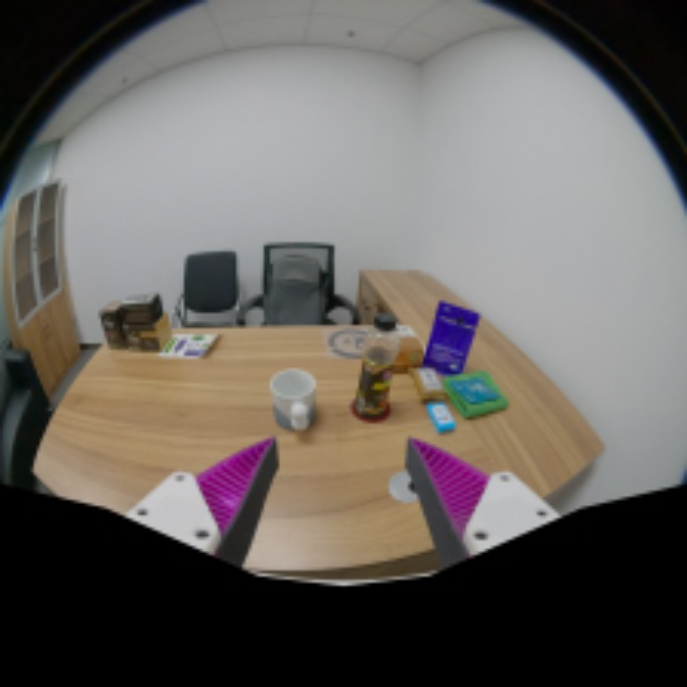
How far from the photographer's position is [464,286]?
132.2cm

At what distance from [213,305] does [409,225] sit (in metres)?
1.507

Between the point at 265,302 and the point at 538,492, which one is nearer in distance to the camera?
the point at 538,492

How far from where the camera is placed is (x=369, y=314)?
1454mm

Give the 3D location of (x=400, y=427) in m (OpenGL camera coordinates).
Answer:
(0.119, -0.186, -0.552)

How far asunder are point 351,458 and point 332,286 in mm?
1196

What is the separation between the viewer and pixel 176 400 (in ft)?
1.787

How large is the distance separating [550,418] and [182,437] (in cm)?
93.6

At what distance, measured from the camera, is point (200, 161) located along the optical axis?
1.305 metres

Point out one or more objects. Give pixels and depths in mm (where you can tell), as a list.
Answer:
- wooden table (185, 415): 509 mm
- purple standing card (455, 332): 689 mm
- clear glass cup (295, 397)
- brown bottle-like vessel (375, 381): 512 mm

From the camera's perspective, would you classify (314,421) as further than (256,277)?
No

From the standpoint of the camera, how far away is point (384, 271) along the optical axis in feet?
5.356

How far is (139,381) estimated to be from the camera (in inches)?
22.42

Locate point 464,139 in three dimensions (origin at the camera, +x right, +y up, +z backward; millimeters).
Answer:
(674, 1142, -1056)

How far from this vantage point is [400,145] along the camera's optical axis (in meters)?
1.530

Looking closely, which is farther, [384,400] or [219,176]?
[219,176]

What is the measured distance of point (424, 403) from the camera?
62.6 centimetres

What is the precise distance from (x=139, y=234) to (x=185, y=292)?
69.5 centimetres
